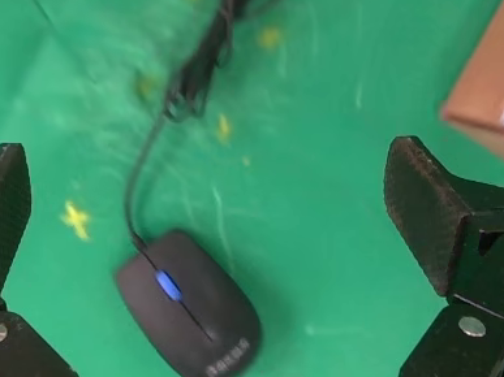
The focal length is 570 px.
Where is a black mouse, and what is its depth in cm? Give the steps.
Location: (192, 308)
Endpoints: (152, 342), (229, 278)
Apparent span = sqrt((229 - 152)**2 + (342 - 278)**2) = 100 px
True span ~ 5.6 cm
Distance = focal length * true span / apparent span = 570 * 5.6 / 100 = 31.9 cm
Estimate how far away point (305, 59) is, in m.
0.318
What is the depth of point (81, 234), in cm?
30.5
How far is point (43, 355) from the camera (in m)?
0.078
